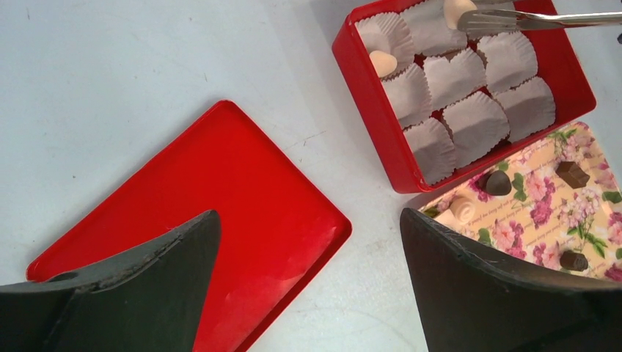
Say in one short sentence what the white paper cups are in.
The white paper cups are in a red box.
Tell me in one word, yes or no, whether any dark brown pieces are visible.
Yes
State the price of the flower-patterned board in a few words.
Can't tell from the photo.
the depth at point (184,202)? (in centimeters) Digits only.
32.1
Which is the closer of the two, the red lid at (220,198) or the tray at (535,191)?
red lid
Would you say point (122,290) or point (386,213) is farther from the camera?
point (386,213)
